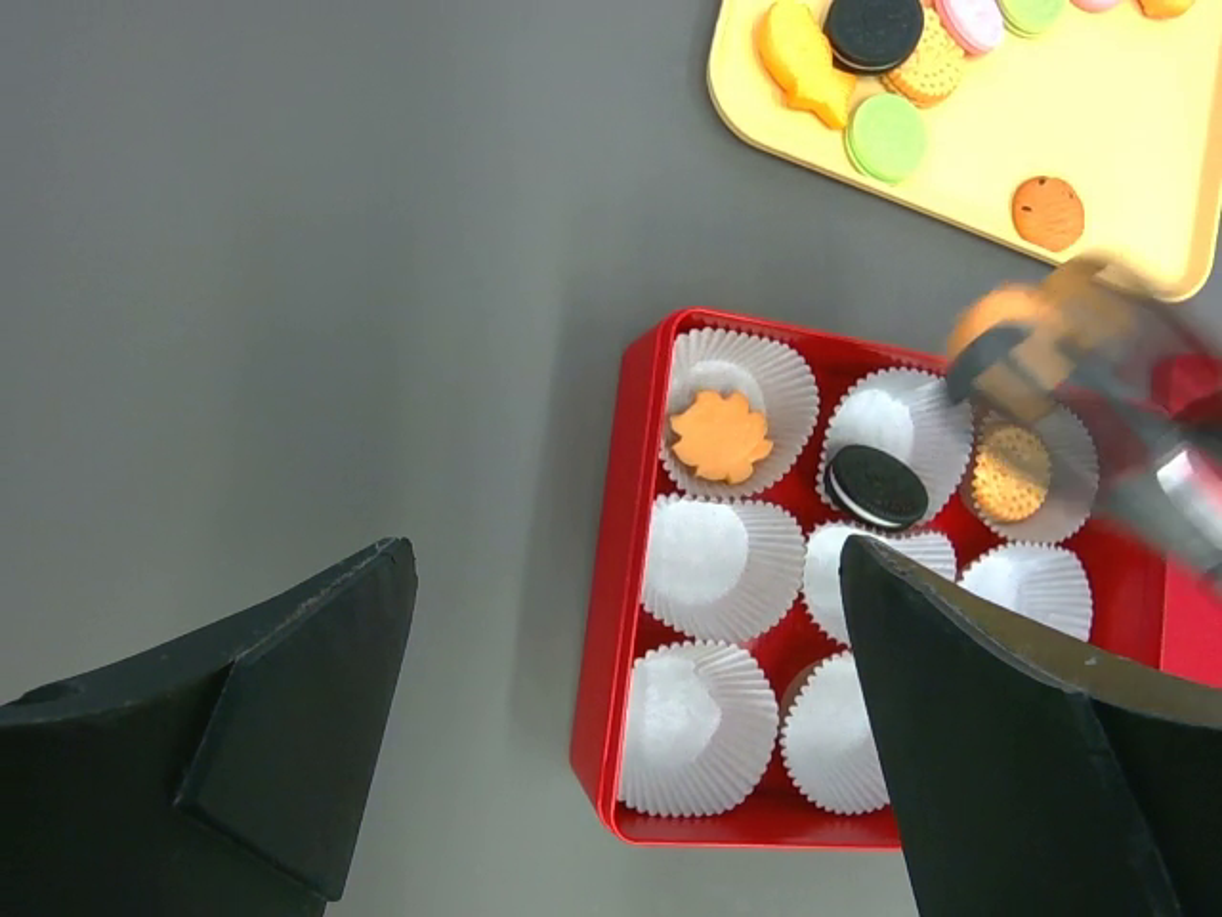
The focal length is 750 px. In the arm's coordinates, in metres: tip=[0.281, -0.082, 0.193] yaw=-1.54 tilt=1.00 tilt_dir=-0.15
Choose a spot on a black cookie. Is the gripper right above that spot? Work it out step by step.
Black cookie: pixel (871, 486)
Where the gripper would land: (517, 546)
Error right in the picture ~ 0.154 m
Error up in the picture ~ 0.027 m
Picture right, in the arm's axes = (cos(yaw), sin(yaw)) = (cos(-1.54), sin(-1.54)) = (0.031, -1.000)
Picture up, in the arm's axes = (-sin(yaw), cos(yaw)) = (1.000, 0.031)
Move = error right * picture right + error up * picture up = 0.154 * (0.031, -1.000) + 0.027 * (1.000, 0.031) = (0.032, -0.153) m
New position = tip + move = (0.281, -0.082) + (0.032, -0.153) = (0.313, -0.235) m
Length of the move = sqrt(0.032**2 + (-0.153)**2) = 0.156 m
Lined up (within 0.02 m)? 0.156 >= 0.02, so no
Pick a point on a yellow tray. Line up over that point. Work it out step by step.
Yellow tray: pixel (1104, 104)
Where the gripper would land: (517, 546)
Error right in the picture ~ 0.319 m
Error up in the picture ~ 0.243 m
Picture right, in the arm's axes = (cos(yaw), sin(yaw)) = (cos(-1.54), sin(-1.54)) = (0.031, -1.000)
Picture up, in the arm's axes = (-sin(yaw), cos(yaw)) = (1.000, 0.031)
Move = error right * picture right + error up * picture up = 0.319 * (0.031, -1.000) + 0.243 * (1.000, 0.031) = (0.253, -0.311) m
New position = tip + move = (0.281, -0.082) + (0.253, -0.311) = (0.534, -0.393) m
Length of the move = sqrt(0.253**2 + (-0.311)**2) = 0.401 m
Lined up before moving (within 0.02 m)? 0.401 >= 0.02, so no
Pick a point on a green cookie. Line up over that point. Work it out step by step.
Green cookie: pixel (884, 138)
Where the gripper would land: (517, 546)
Error right in the picture ~ 0.174 m
Error up in the picture ~ 0.200 m
Picture right, in the arm's axes = (cos(yaw), sin(yaw)) = (cos(-1.54), sin(-1.54)) = (0.031, -1.000)
Picture up, in the arm's axes = (-sin(yaw), cos(yaw)) = (1.000, 0.031)
Move = error right * picture right + error up * picture up = 0.174 * (0.031, -1.000) + 0.200 * (1.000, 0.031) = (0.205, -0.168) m
New position = tip + move = (0.281, -0.082) + (0.205, -0.168) = (0.486, -0.250) m
Length of the move = sqrt(0.205**2 + (-0.168)**2) = 0.265 m
Lined up before moving (within 0.02 m)? 0.265 >= 0.02, so no
